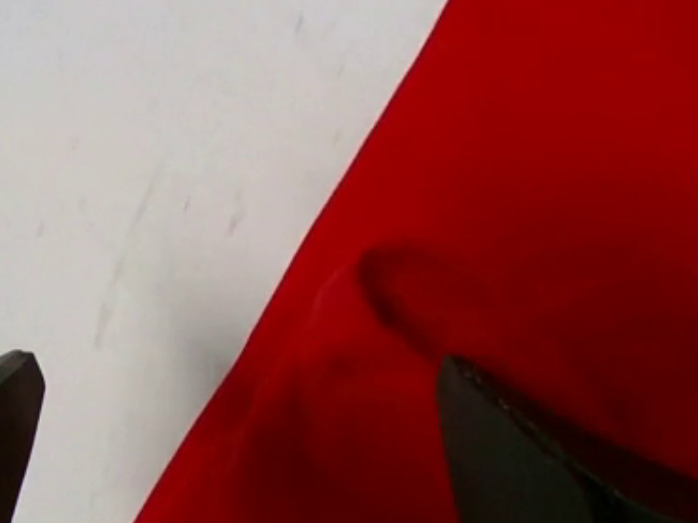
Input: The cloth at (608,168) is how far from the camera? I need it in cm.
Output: It's 17.0cm away.
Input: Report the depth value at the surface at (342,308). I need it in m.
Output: I'd say 0.191m.
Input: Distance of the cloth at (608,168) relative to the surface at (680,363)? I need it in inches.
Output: approx 1.8in
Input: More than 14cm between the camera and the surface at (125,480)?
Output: Yes
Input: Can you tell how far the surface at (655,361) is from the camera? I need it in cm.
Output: Roughly 16.6cm.
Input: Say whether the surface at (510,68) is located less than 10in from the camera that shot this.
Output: Yes
